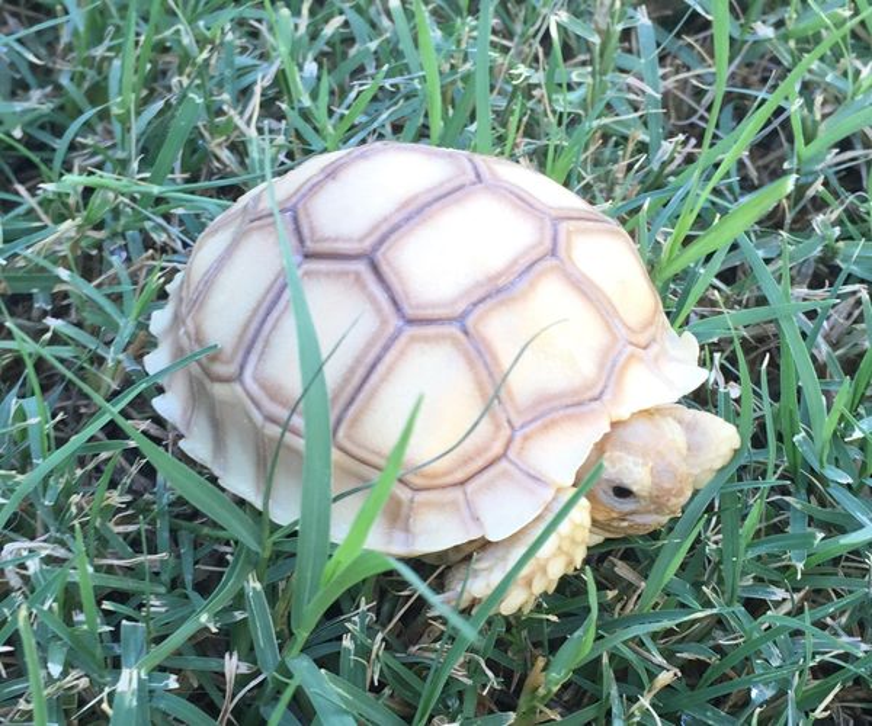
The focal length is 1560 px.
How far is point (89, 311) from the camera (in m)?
0.201
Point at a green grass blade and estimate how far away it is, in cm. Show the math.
Position in the image: (311, 442)
Opposite edges: (268, 167), (298, 625)
Size in pixels = √((298 - 268)² + (625 - 167)²) = 459 px
Actual size ≈ 4.5 cm
Depth = focal length × actual size / size in pixels = 1560 × 4.5 / 459 = 15.3 cm
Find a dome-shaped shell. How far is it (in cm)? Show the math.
Position in the image: (412, 330)
Opposite edges: (159, 339), (695, 343)
Size in pixels = √((695 - 159)² + (343 - 339)²) = 536 px
Actual size ≈ 6.0 cm
Depth = focal length × actual size / size in pixels = 1560 × 6.0 / 536 = 17.5 cm
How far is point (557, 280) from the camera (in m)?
0.176
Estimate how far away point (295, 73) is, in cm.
21.7
